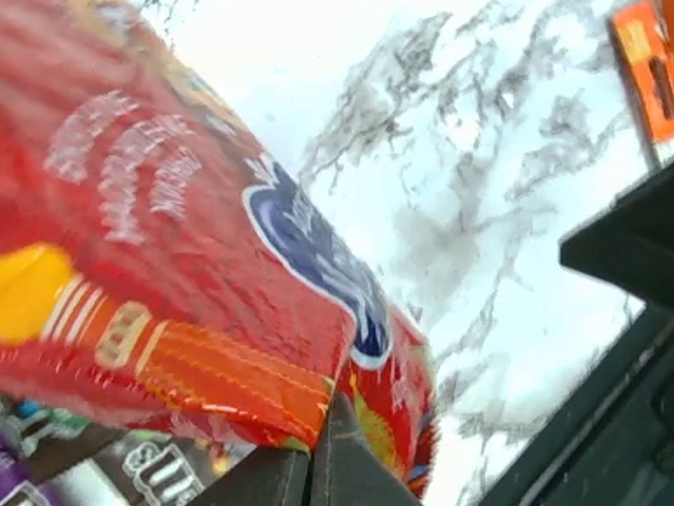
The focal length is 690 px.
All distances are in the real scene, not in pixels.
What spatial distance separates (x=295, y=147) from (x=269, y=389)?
23.2cm

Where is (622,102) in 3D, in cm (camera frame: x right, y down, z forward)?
(16.3, -8.6, 39.4)

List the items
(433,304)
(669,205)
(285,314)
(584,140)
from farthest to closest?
(584,140)
(433,304)
(669,205)
(285,314)

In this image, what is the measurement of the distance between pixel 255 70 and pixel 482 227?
143 millimetres

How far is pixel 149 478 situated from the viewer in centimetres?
30.7

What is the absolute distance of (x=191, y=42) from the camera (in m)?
0.32

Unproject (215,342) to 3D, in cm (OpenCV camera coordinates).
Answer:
(-2.1, 1.6, 11.9)

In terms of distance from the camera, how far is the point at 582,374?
0.40m

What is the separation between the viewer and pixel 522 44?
37.1cm

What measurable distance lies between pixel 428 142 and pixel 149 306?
10.11 inches

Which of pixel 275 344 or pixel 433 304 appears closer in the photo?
pixel 275 344

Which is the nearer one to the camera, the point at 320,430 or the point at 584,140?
the point at 320,430

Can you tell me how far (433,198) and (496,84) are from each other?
6.9 centimetres

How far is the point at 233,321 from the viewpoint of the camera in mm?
125

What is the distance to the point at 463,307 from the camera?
368 mm

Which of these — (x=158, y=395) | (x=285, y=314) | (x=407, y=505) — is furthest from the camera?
(x=285, y=314)

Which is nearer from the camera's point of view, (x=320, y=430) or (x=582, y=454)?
(x=320, y=430)

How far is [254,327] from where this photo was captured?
12.5 centimetres

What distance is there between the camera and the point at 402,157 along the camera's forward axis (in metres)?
0.35

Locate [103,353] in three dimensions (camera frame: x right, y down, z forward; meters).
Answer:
(-0.039, 0.017, 0.115)

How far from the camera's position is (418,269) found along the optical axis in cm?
35.8

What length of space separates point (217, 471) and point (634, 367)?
10.26 inches
